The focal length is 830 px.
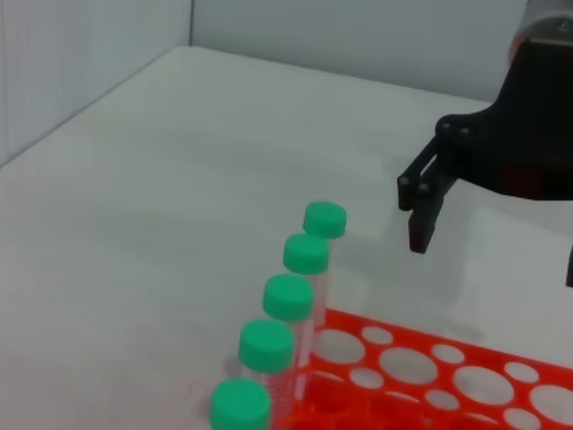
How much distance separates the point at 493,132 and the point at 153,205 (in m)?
0.29

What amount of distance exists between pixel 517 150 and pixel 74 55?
430 mm

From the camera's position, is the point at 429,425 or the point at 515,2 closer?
the point at 429,425

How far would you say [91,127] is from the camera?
0.74 meters

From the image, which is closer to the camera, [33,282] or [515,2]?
[33,282]

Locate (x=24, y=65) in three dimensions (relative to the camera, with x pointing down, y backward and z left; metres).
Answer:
(-0.118, -0.644, 0.206)

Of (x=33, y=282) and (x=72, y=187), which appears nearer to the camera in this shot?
(x=33, y=282)

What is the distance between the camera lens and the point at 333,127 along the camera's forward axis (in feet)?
2.66

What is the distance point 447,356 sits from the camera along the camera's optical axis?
1.445ft

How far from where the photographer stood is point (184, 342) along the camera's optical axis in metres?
0.50

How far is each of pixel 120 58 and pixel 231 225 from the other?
0.28 metres

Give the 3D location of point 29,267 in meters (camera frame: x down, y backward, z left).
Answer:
(0.034, -0.543, 0.168)

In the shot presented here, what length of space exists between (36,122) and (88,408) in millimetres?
321

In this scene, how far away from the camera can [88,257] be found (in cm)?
56.0

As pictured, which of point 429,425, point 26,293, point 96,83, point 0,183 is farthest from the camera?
point 96,83

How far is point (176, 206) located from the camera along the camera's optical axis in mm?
637

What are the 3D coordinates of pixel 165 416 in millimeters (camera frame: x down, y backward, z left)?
(106, -443, 64)

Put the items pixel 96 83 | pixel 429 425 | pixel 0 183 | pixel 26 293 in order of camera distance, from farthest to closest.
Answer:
1. pixel 96 83
2. pixel 0 183
3. pixel 26 293
4. pixel 429 425

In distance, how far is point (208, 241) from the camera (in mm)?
600

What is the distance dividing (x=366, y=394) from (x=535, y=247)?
0.30 meters

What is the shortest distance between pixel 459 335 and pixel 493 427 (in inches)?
5.86

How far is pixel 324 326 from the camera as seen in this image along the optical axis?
44.3 cm

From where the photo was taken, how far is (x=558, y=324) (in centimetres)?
56.9
